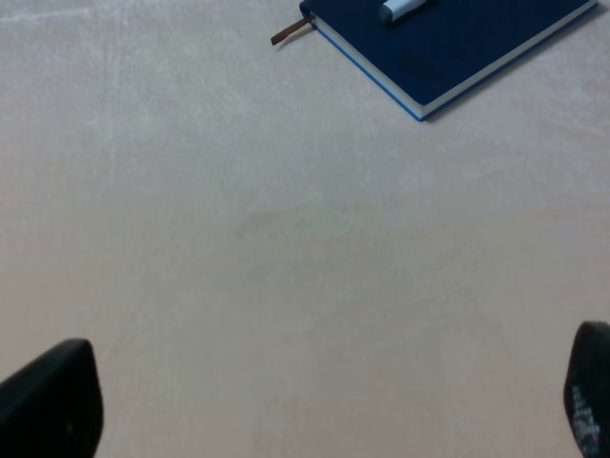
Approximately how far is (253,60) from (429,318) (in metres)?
0.25

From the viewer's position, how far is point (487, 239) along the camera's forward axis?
1.259ft

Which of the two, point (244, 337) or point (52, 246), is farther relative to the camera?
point (52, 246)

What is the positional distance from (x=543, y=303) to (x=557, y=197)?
0.08 m

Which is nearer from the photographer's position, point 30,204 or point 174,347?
point 174,347

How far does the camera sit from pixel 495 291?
14.39 inches

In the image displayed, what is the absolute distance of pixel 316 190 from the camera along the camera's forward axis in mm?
404

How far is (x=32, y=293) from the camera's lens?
0.37 m

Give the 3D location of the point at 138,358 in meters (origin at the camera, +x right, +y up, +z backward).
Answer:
(-0.098, -0.078, -0.345)

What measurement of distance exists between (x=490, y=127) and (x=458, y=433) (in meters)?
0.22

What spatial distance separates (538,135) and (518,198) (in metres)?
0.06

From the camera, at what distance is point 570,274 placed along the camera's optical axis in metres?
0.37

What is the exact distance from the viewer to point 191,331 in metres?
0.35

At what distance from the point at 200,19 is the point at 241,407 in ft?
1.07

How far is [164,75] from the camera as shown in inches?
18.08

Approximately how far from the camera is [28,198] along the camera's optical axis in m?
0.40

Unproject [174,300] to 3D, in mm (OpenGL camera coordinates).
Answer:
(-81, -46, -363)

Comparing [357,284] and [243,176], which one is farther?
[243,176]

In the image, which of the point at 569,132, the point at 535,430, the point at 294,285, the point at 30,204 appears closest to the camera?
the point at 535,430

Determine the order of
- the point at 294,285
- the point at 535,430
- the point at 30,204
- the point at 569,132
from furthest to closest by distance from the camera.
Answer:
the point at 569,132 > the point at 30,204 > the point at 294,285 > the point at 535,430

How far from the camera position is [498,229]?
1.273 ft

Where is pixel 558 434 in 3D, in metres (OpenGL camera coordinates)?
(0.140, -0.115, -0.322)

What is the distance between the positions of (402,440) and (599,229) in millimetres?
194
